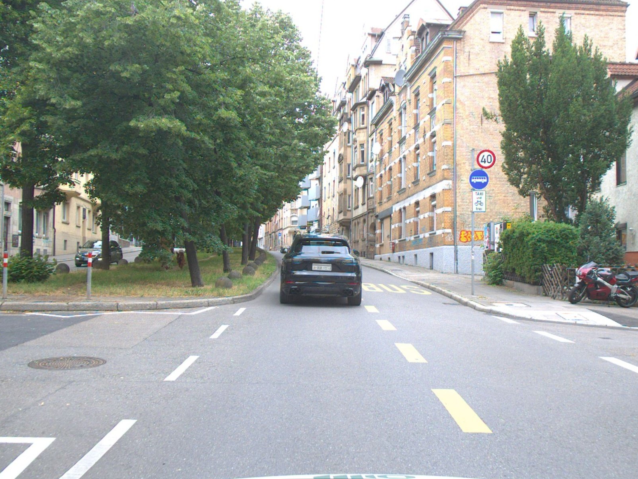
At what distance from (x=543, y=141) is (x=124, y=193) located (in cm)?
1510

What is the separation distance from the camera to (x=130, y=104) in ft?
56.1

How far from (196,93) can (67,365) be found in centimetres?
953

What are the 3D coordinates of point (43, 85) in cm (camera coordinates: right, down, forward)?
(-627, -333, 1477)

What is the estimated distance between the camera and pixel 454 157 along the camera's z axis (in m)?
33.4

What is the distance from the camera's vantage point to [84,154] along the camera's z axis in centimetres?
1591

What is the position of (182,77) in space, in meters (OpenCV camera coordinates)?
(-3.20, -3.61, 15.18)

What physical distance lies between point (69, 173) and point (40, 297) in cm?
294

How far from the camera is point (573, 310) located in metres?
15.8

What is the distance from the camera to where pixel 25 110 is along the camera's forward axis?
16423mm

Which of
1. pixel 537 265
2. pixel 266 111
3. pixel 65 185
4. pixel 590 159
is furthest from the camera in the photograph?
pixel 266 111

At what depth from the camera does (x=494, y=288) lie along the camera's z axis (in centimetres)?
2175

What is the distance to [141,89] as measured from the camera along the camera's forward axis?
629 inches

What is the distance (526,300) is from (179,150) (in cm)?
1010

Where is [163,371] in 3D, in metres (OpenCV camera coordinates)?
(-1.77, 1.43, 7.39)

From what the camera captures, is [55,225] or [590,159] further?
[55,225]

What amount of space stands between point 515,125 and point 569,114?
2.61 meters

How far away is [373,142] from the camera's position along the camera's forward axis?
55746mm

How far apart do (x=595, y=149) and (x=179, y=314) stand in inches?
596

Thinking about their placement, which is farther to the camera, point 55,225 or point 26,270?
point 55,225

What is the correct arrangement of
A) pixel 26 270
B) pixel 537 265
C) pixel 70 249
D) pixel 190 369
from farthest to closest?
1. pixel 70 249
2. pixel 537 265
3. pixel 26 270
4. pixel 190 369

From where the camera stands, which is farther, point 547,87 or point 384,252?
point 384,252

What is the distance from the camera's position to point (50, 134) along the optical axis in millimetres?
16322
